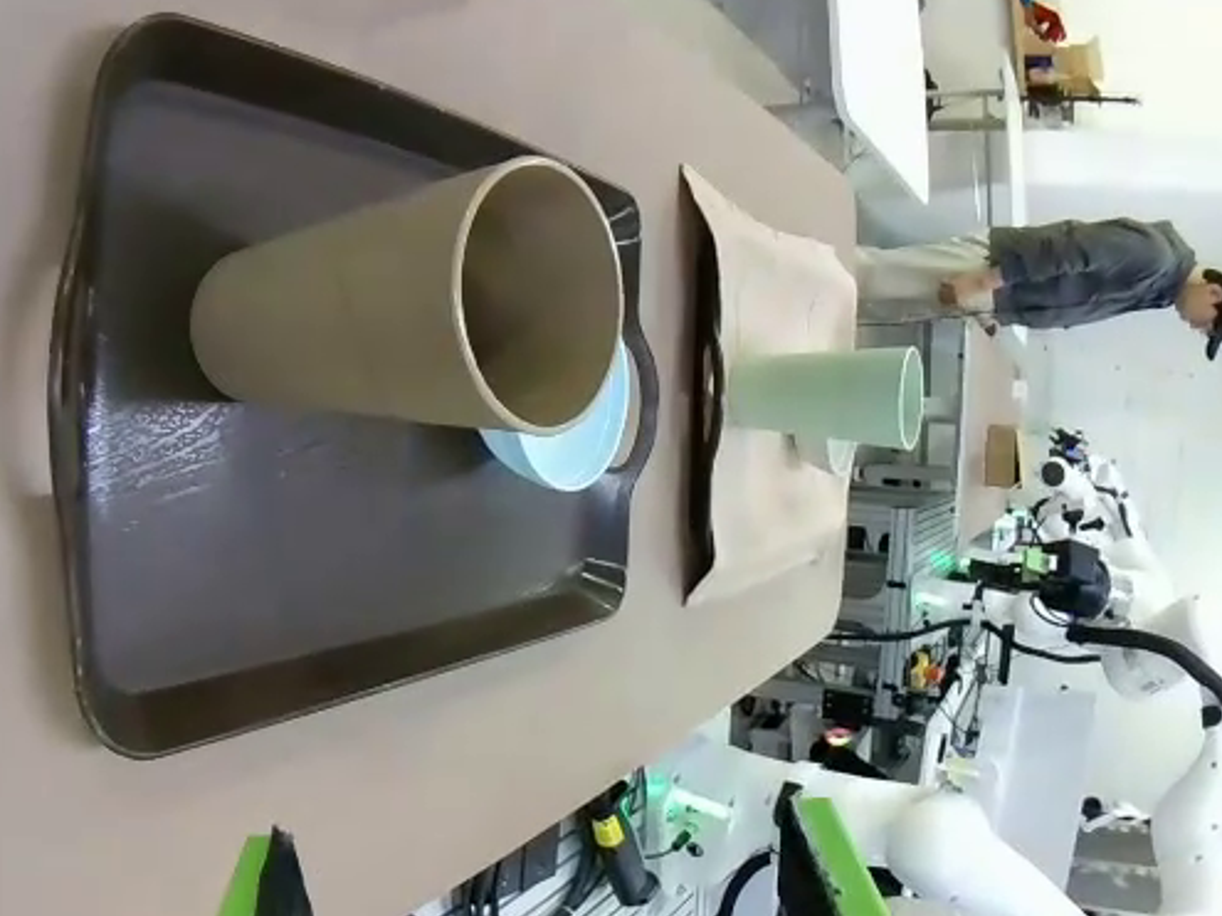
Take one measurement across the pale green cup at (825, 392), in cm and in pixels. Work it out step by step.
Real size ≈ 7.2 cm
Endpoints: (825, 354), (825, 438)
Size in pixels = 438 − 354 = 84 px
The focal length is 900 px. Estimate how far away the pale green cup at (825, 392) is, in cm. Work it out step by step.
Distance from the camera = focal length × real size / size in pixels = 900 × 7.2 / 84 = 77.1 cm
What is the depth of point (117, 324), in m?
0.299
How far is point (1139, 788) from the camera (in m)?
3.780
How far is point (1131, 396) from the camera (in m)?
3.978
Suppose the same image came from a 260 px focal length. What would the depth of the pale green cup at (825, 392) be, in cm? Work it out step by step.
Distance from the camera = focal length × real size / size in pixels = 260 × 7.2 / 84 = 22.3 cm
